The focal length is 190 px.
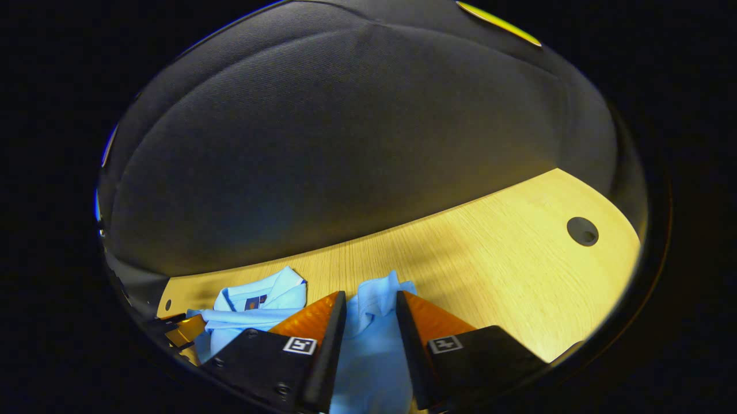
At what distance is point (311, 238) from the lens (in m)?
0.199

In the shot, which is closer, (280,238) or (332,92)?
(332,92)

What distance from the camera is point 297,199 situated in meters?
0.157

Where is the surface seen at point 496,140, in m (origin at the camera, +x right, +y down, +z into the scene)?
(0.131, -0.084, 0.142)

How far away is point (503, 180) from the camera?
190 mm

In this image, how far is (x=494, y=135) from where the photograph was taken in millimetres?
138

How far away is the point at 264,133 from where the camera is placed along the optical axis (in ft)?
0.349

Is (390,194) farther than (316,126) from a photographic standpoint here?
Yes

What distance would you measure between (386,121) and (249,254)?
0.237m

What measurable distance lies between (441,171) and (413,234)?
0.266 ft

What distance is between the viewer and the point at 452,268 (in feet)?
0.465

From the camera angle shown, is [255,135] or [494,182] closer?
[255,135]

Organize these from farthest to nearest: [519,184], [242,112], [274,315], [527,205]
[519,184] > [527,205] > [274,315] > [242,112]

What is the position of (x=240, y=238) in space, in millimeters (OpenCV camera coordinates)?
(-152, 36, 177)

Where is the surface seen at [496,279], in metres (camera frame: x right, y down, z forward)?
(0.105, 0.063, 0.116)

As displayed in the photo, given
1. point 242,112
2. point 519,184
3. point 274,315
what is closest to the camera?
point 242,112

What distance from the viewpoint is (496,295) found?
0.341 feet

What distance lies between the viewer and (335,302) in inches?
4.63

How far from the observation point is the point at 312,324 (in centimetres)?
8.7

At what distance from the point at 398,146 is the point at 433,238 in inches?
4.25

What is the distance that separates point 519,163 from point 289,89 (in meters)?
0.263

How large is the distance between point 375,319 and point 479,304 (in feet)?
0.273

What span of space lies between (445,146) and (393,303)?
0.519 ft
